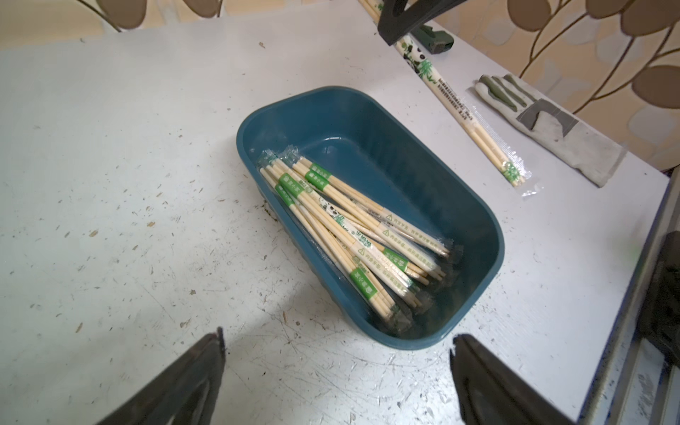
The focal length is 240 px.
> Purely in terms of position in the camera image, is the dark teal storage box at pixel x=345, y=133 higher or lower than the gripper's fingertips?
higher
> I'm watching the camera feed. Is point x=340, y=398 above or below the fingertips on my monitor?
below
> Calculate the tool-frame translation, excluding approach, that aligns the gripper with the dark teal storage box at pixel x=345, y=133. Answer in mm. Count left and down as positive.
-9, -27
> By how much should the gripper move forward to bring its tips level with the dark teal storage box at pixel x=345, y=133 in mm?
282
